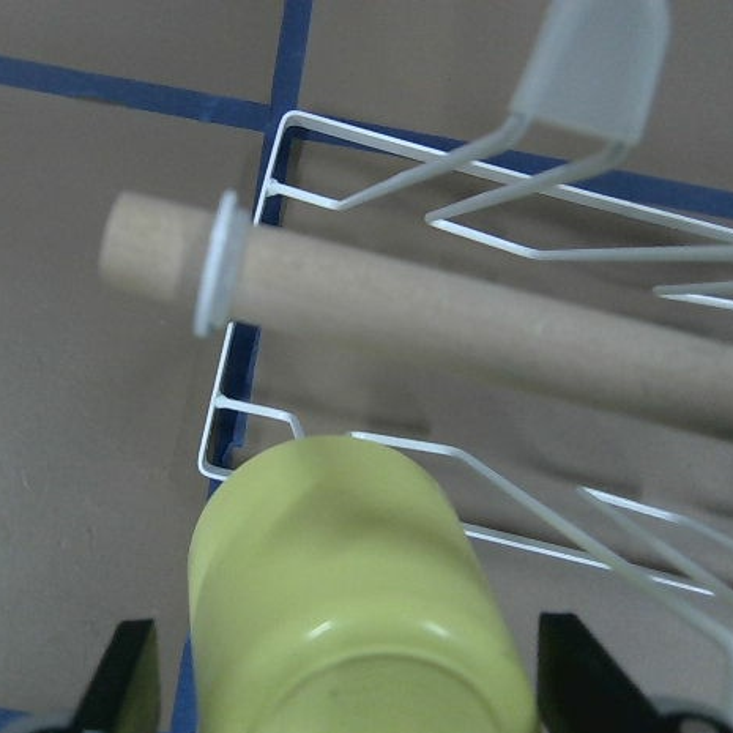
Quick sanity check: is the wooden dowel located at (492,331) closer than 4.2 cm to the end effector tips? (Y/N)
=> N.
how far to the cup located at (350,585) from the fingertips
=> Approx. 4.5 cm.
